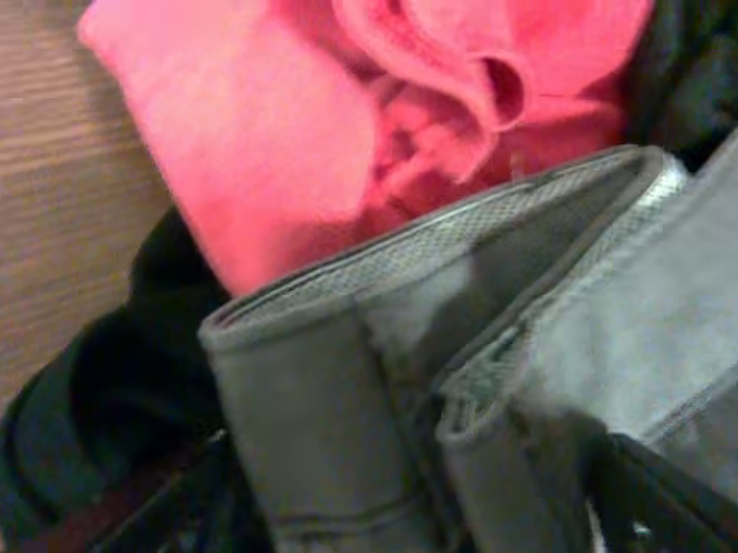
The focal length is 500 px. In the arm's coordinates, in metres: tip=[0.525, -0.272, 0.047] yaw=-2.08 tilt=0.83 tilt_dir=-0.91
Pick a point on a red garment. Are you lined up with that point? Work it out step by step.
Red garment: at (332, 112)
Going straight down, the gripper lands at: (411, 457)
Offset right in the picture: about -0.019 m
Offset up in the picture: about 0.075 m
Picture right, in the arm's axes = (cos(yaw), sin(yaw)) = (cos(-2.08), sin(-2.08)) = (-0.487, -0.873)
Picture up, in the arm's axes = (-sin(yaw), cos(yaw)) = (0.873, -0.487)
Move = offset right * picture right + offset up * picture up = -0.019 * (-0.487, -0.873) + 0.075 * (0.873, -0.487) = (0.075, -0.020) m
Goal = tip + move = (0.525, -0.272) + (0.075, -0.020) = (0.600, -0.292) m
Length of the move = sqrt(0.075^2 + (-0.020)^2) = 0.078 m
Lined up (within 0.02 m)? 0.078 >= 0.02, so no
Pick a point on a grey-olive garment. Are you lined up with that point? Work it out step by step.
Grey-olive garment: at (623, 294)
Going straight down, the gripper lands at: (411, 457)
Offset right in the picture: about 0.030 m
Offset up in the picture: about 0.030 m
Picture right, in the arm's axes = (cos(yaw), sin(yaw)) = (cos(-2.08), sin(-2.08)) = (-0.487, -0.873)
Picture up, in the arm's axes = (-sin(yaw), cos(yaw)) = (0.873, -0.487)
Move = offset right * picture right + offset up * picture up = 0.030 * (-0.487, -0.873) + 0.030 * (0.873, -0.487) = (0.012, -0.041) m
Goal = tip + move = (0.525, -0.272) + (0.012, -0.041) = (0.537, -0.313) m
Length of the move = sqrt(0.012^2 + (-0.041)^2) = 0.043 m
Lined up (within 0.02 m)? 0.043 >= 0.02, so no
